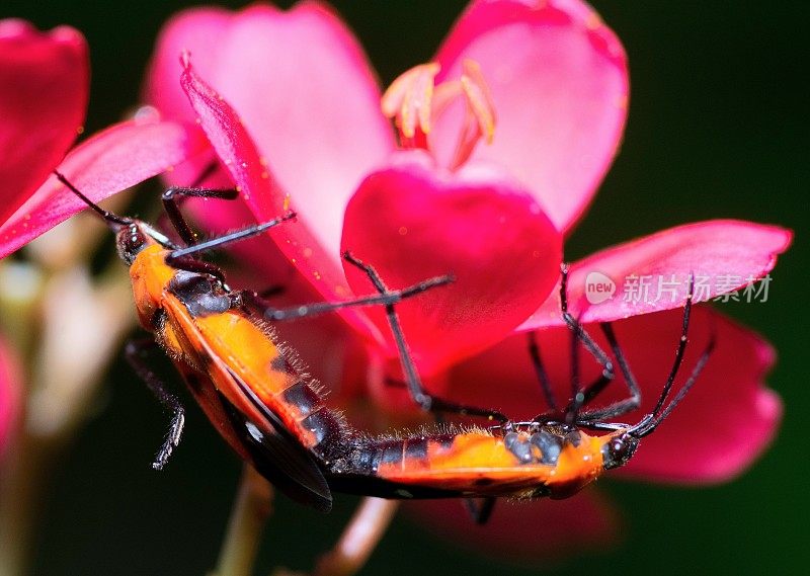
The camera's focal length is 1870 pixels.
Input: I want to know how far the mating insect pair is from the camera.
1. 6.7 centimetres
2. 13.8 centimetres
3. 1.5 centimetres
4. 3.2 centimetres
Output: 1
